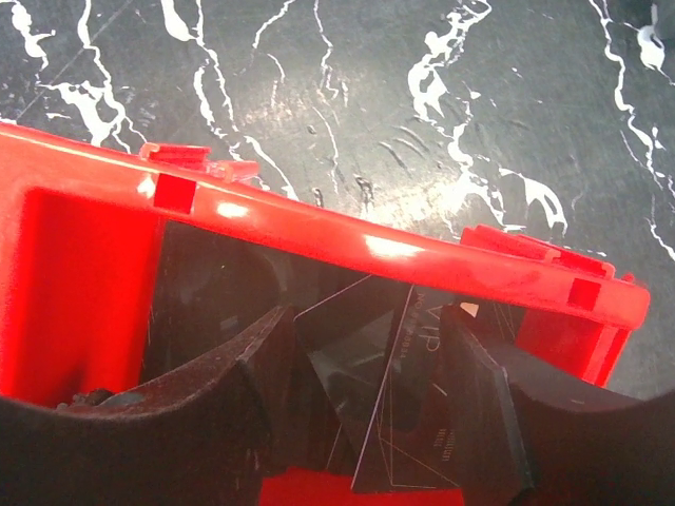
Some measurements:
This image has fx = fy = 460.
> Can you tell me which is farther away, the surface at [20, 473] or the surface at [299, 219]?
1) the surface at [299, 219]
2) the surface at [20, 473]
1
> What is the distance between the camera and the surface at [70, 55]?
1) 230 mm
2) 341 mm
1
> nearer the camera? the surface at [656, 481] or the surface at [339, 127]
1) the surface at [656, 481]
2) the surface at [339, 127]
1
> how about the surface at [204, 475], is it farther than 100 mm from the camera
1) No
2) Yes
1
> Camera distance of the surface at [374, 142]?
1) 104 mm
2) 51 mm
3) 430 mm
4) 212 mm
4
